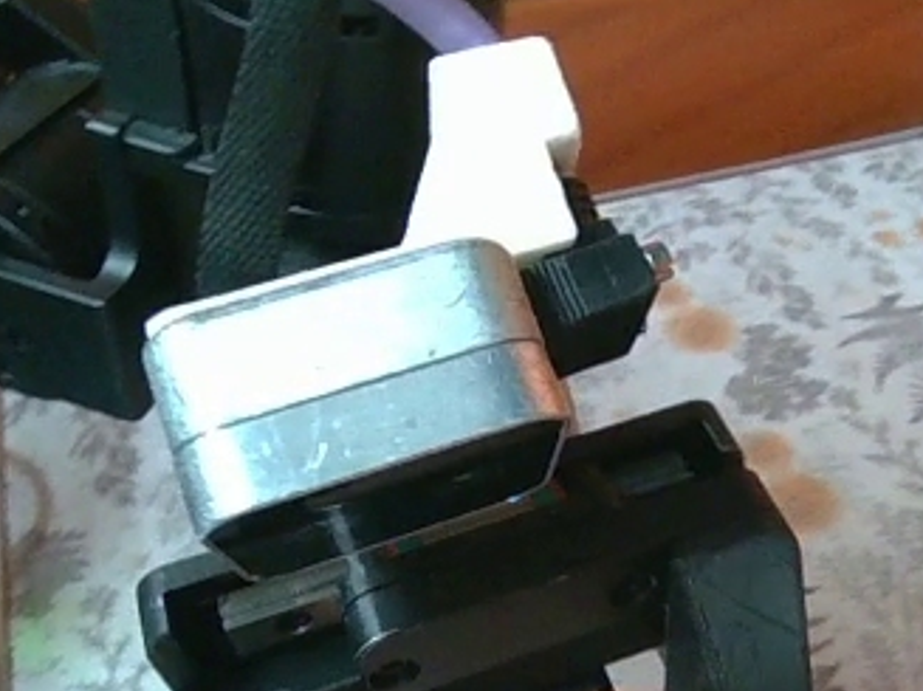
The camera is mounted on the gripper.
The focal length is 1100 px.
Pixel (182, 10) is 34.8 centimetres above the table.
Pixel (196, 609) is 28.8 centimetres above the table.
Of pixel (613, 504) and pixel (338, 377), pixel (613, 504) is lower.
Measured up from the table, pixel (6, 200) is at 31.0 centimetres.
